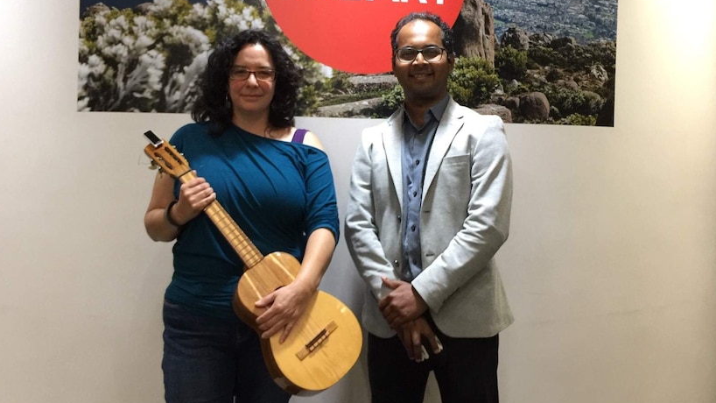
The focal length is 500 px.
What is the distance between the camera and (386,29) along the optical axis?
1975 mm

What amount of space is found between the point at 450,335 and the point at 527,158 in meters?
0.91

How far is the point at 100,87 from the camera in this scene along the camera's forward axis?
1957 mm

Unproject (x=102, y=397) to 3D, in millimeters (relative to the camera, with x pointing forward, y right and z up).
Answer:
(2028, -1034, -793)

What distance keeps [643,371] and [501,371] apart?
0.62m

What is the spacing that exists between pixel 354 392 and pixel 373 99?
3.88ft

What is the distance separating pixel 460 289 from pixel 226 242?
0.71m

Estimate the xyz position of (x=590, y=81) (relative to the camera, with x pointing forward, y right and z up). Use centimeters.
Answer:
(208, 96, 50)

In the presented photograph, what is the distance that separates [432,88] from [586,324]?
4.15 feet

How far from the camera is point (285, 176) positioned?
148cm

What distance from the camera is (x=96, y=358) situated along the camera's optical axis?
6.63 ft

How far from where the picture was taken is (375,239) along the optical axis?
1.56 meters

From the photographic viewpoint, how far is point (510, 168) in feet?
5.01

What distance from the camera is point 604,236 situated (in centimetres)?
210

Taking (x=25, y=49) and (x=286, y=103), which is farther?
(x=25, y=49)

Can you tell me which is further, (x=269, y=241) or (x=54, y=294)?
(x=54, y=294)

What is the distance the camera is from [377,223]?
5.31 ft

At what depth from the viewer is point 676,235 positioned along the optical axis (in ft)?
7.06

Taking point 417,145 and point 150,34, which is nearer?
point 417,145

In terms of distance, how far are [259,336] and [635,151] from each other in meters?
1.70

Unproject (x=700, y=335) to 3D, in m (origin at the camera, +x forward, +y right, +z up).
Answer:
(2.18, 1.48, -0.58)
